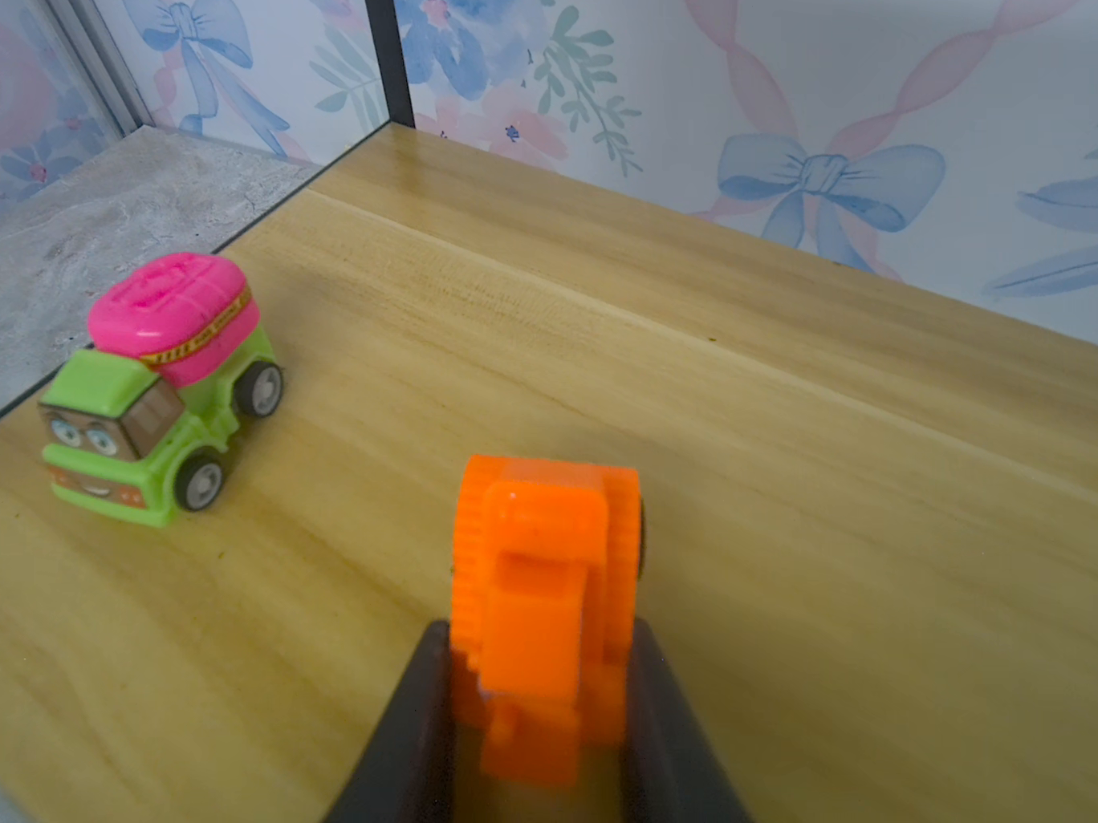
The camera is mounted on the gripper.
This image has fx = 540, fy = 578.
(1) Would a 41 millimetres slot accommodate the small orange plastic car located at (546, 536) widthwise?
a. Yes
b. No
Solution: a.
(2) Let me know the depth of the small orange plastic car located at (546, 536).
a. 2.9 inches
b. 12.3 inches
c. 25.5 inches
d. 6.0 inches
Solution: a.
